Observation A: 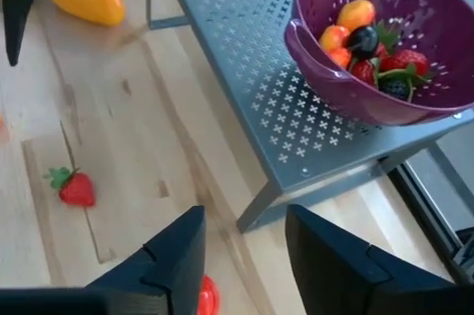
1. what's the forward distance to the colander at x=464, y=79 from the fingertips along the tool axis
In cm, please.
15.1 centimetres
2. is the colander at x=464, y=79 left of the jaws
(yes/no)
no
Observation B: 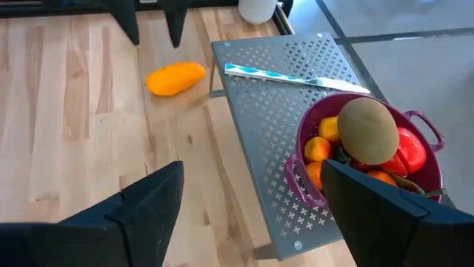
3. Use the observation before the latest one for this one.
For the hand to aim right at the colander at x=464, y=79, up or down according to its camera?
up
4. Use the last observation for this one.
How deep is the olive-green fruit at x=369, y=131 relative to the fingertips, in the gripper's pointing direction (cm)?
11.1 centimetres
